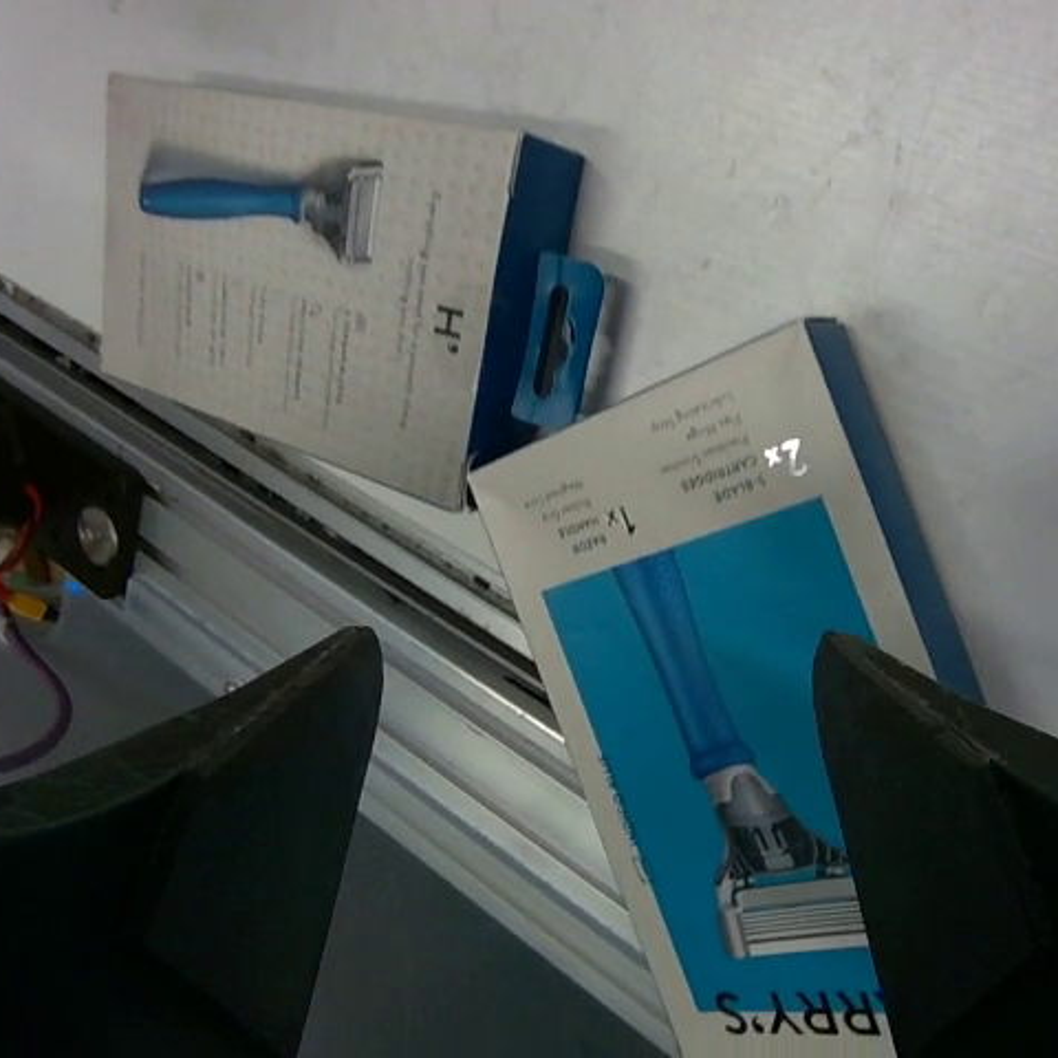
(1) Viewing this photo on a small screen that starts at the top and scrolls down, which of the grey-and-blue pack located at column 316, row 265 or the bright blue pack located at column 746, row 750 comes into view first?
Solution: The grey-and-blue pack
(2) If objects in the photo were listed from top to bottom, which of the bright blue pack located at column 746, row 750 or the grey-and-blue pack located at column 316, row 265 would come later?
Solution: The bright blue pack
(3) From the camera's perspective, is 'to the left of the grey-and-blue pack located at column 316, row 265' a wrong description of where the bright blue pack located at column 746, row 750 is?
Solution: Yes
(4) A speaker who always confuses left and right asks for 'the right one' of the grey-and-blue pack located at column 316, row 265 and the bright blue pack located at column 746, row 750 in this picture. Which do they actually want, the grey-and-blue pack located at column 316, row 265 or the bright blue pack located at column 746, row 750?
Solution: The grey-and-blue pack
